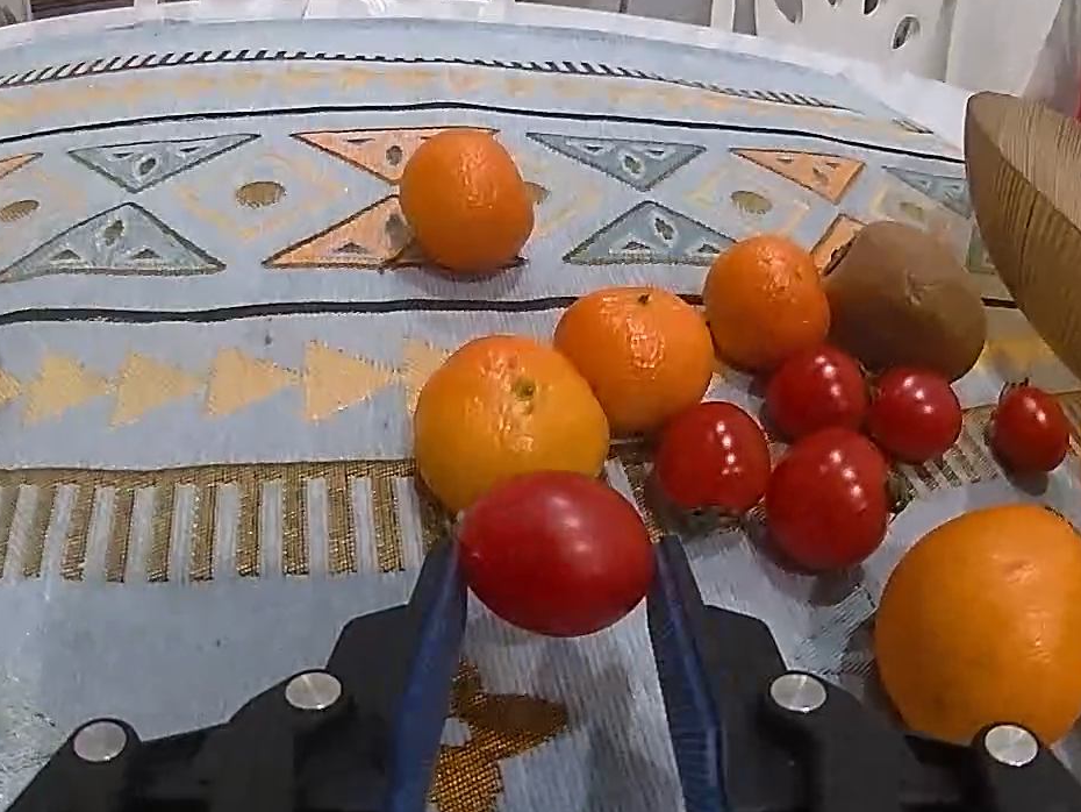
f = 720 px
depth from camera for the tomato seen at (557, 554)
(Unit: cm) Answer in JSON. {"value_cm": 10.6}
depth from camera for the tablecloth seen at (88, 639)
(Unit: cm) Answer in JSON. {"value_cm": 11.9}
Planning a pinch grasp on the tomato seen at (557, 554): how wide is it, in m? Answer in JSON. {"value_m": 0.031}
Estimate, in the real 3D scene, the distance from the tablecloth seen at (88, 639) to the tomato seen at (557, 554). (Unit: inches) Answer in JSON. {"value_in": 4.0}
